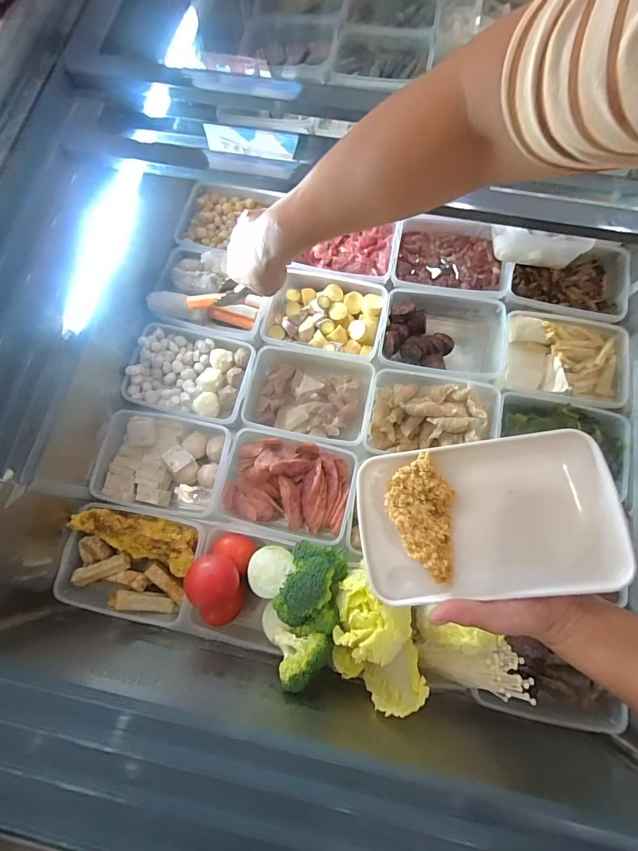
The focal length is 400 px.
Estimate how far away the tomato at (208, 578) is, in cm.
48.1
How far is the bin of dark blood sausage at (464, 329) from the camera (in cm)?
60.9
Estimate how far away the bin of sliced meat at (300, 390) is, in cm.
58.7
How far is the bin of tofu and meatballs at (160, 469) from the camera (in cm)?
56.6
